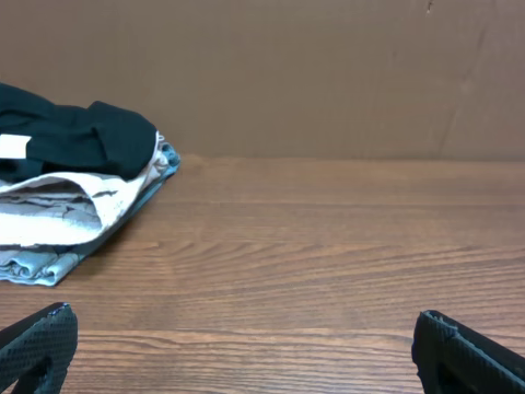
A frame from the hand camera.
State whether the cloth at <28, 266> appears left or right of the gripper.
left

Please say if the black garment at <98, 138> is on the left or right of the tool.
left

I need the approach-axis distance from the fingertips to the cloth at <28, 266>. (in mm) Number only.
193

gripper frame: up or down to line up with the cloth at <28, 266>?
down

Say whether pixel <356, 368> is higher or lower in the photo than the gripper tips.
lower

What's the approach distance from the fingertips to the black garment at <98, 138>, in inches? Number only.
12.0

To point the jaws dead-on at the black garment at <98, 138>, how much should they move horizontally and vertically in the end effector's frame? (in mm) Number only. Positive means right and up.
[-162, -40]

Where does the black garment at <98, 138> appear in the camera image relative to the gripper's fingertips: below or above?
above

